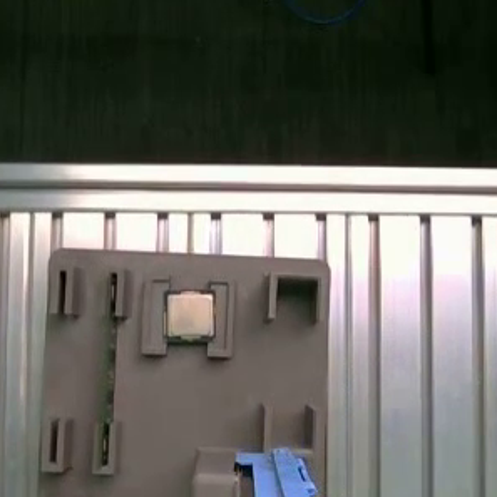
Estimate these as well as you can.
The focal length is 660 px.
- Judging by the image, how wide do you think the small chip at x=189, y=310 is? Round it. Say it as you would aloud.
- Three centimetres.
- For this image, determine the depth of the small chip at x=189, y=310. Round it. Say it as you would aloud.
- Forty-seven centimetres.
